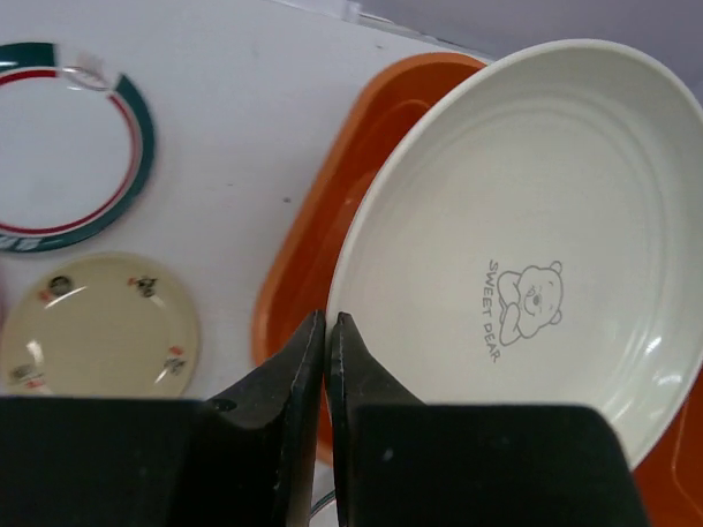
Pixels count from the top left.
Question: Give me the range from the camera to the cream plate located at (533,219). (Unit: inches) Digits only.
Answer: 7.6

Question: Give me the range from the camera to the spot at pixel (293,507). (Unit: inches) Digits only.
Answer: 2.7

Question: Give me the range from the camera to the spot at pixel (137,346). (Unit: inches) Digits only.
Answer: 15.0

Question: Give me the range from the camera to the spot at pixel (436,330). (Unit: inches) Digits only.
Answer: 7.2

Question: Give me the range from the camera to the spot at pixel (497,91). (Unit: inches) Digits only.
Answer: 6.1

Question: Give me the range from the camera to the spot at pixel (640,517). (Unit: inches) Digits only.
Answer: 1.2

